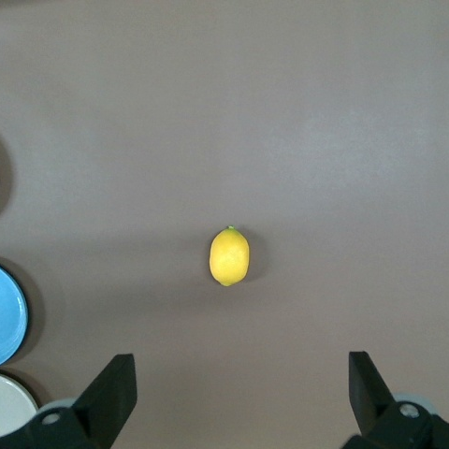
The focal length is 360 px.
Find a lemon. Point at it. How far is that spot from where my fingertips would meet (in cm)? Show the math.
Where the fingertips would meet: at (243, 357), depth ≈ 16.4 cm
Lemon: at (230, 252), depth ≈ 52.7 cm
Ahead = object depth − fingertip depth = 52.7 − 16.4 = 36.3 cm
Right of the fingertips ≈ -4.2 cm
Down from the fingertips ≈ -2.2 cm
Total distance = √(ahead² + right² + down²) = √(36.3² + (-4.2)² + (-2.2)²) = 36.6 cm
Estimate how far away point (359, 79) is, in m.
0.560
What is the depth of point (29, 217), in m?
0.599
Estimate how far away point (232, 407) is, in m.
0.617
